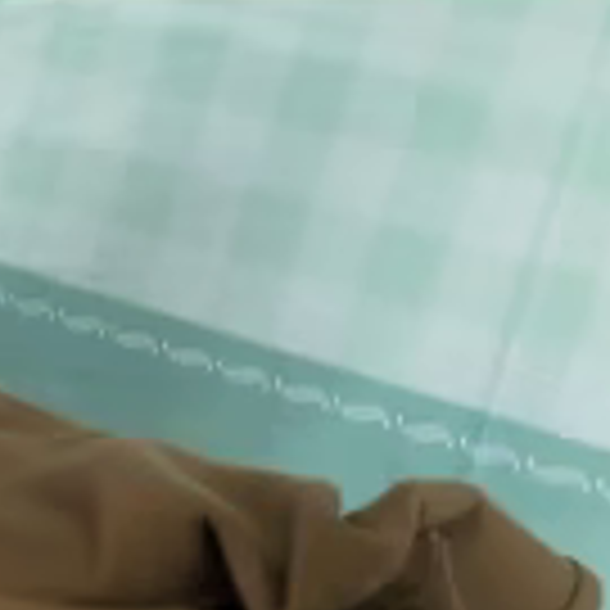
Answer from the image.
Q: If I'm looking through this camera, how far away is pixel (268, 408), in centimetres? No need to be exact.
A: 56 cm.
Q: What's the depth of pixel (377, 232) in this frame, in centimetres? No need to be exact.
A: 56 cm.
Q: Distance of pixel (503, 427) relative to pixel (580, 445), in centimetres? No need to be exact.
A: 4 cm.
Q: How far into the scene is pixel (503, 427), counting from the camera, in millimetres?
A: 528 mm.
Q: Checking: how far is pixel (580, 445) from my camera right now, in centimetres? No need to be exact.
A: 52 cm.
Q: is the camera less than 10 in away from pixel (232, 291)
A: Nope.
